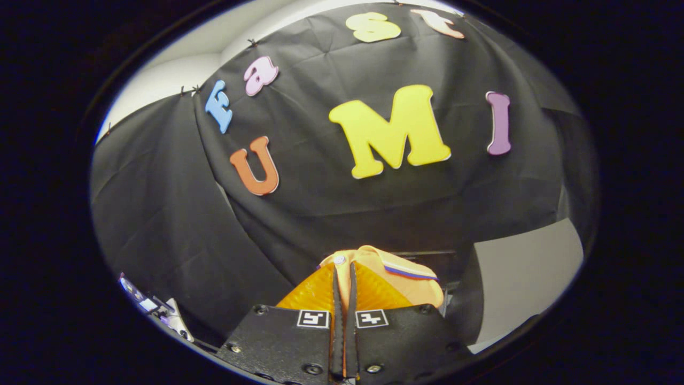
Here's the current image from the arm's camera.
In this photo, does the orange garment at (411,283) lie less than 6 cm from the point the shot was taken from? No
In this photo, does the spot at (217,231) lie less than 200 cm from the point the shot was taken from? Yes
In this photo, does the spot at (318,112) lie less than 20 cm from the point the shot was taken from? No
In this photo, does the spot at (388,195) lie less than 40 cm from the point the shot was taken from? No
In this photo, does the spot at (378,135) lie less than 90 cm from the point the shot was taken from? Yes
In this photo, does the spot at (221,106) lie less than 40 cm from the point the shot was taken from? No
